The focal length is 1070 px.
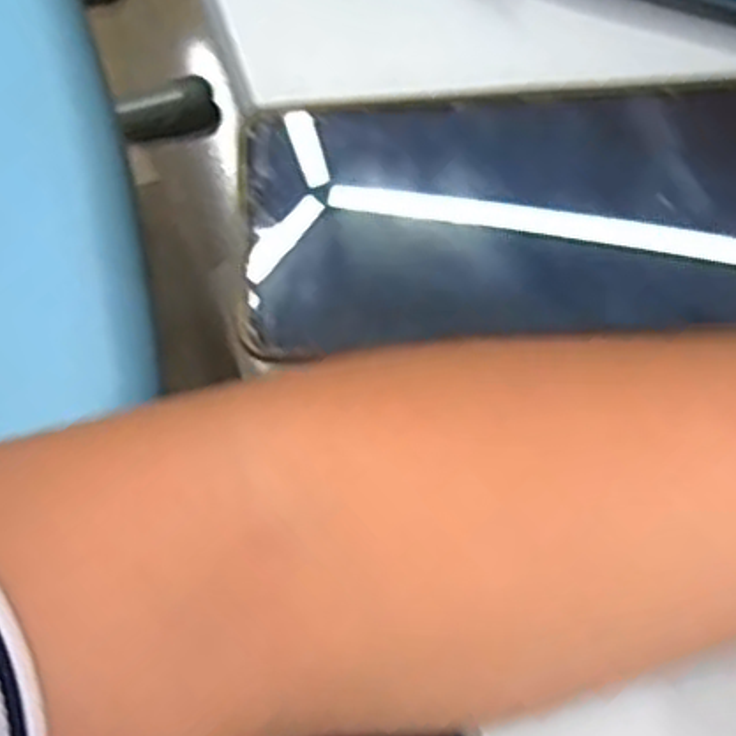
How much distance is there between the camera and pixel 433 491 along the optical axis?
0.774ft

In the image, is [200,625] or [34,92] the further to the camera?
[34,92]

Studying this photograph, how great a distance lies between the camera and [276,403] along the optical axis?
0.245 metres

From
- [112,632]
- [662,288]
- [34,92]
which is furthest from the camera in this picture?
[34,92]

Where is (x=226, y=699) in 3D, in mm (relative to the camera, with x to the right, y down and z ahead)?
(-30, 70, 231)

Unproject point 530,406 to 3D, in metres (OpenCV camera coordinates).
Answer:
(0.037, 0.009, 0.243)

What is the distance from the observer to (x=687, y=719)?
0.290 meters

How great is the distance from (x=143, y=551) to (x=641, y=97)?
7.36 inches

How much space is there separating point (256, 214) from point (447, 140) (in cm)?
5.9

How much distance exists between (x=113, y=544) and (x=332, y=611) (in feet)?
0.161

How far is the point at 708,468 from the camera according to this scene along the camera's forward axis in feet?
0.771

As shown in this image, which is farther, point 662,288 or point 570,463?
point 662,288

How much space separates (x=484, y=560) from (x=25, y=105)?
0.486 meters

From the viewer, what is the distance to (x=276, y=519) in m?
0.232

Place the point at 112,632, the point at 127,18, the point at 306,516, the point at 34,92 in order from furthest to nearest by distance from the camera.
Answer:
the point at 127,18 > the point at 34,92 > the point at 306,516 > the point at 112,632

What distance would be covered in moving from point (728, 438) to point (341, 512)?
86mm

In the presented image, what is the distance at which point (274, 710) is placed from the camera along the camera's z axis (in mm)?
239

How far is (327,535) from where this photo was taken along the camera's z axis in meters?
0.233

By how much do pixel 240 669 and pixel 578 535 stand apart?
77 millimetres

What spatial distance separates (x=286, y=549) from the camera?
0.231m

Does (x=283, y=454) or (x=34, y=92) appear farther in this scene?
(x=34, y=92)

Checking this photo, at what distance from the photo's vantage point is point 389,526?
0.235 metres

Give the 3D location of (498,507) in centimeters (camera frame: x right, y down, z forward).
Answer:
(2.8, 3.0, 23.5)
